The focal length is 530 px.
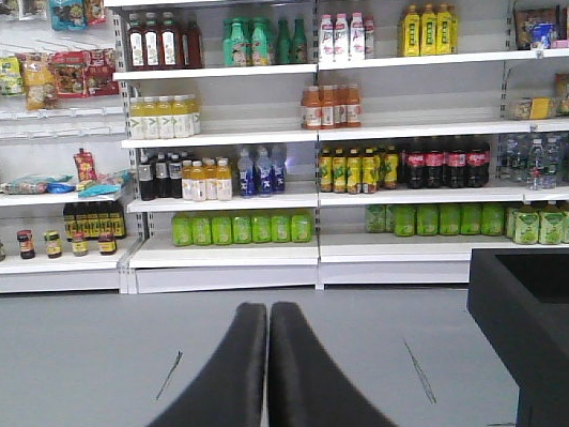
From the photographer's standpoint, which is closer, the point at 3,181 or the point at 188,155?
the point at 188,155

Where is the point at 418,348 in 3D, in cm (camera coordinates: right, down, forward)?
(49.1, 49.6, 197.3)

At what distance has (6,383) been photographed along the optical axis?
182.3 centimetres

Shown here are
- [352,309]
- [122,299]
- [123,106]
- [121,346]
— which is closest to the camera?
[121,346]

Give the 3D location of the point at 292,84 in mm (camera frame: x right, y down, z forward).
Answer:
(37, -630, 2572)

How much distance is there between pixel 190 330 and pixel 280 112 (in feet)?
3.74

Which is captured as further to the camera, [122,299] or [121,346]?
[122,299]

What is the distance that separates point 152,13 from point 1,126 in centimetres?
103.5

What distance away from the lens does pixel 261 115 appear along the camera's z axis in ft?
8.60

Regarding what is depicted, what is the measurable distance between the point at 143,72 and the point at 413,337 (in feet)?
5.18

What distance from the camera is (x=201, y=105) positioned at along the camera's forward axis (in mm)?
2606

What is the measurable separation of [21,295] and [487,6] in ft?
8.39

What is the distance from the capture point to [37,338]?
2.12 m

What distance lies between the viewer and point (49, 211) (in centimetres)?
278.7

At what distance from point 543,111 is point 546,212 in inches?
17.49

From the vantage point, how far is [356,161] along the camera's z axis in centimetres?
242.7

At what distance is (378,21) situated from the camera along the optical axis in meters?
2.48

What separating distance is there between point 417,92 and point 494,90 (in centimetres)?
36.0

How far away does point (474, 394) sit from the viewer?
66.96 inches

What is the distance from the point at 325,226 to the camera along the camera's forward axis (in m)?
2.78

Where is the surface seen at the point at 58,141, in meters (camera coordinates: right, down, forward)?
(-1.167, -0.370, 2.704)

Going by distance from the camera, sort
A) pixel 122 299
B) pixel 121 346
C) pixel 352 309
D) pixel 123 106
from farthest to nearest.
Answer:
1. pixel 123 106
2. pixel 122 299
3. pixel 352 309
4. pixel 121 346

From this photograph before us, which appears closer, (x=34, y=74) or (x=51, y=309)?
(x=51, y=309)
